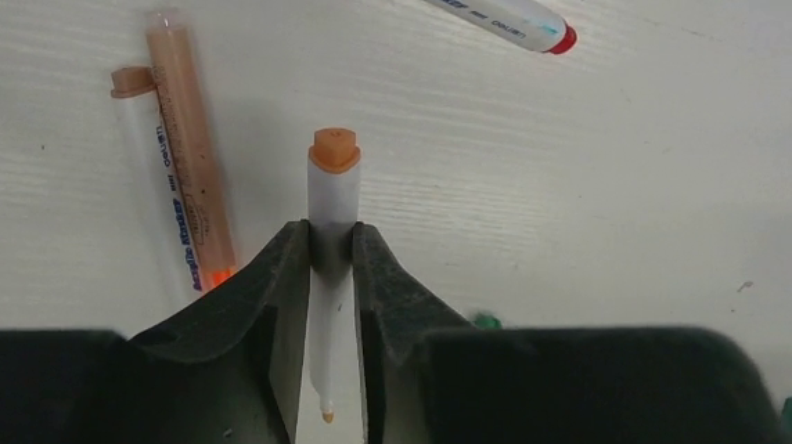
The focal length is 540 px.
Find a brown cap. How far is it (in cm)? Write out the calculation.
Location: (335, 152)
Edges: (309, 150), (359, 150)
Size in pixels = 359 − 309 = 50 px
Actual size ≈ 1.2 cm
Depth = focal length × actual size / size in pixels = 540 × 1.2 / 50 = 13.0 cm
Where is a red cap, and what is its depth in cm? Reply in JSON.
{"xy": [568, 40], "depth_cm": 17.3}
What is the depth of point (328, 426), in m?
0.212
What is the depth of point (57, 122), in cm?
15.4
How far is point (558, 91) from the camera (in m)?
0.186
